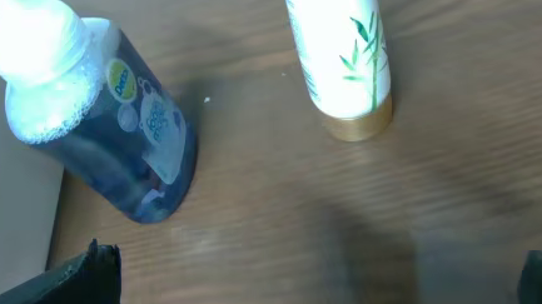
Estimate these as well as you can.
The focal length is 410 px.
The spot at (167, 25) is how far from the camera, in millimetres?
386 mm.
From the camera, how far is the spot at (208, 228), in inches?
9.8 in.
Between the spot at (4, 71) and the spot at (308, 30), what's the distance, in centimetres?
13.3 cm.
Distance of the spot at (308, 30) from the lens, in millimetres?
186 mm.
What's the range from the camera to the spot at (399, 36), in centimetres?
28.6 cm.
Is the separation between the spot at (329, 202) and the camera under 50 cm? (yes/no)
Yes.
